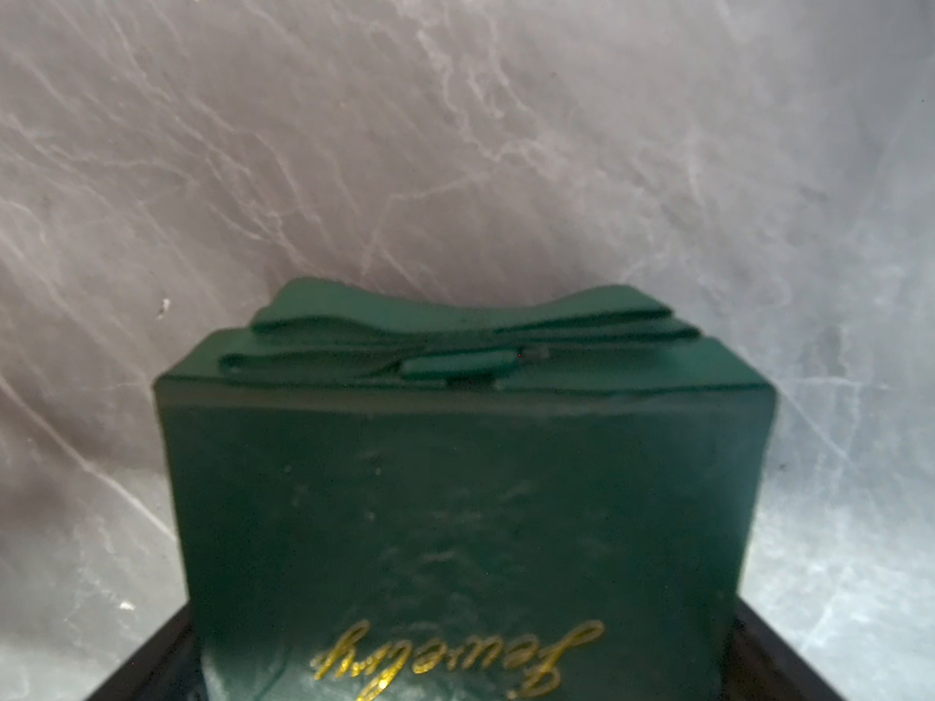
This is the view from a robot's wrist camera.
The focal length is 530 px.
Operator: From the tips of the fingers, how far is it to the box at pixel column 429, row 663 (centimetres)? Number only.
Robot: 1.7
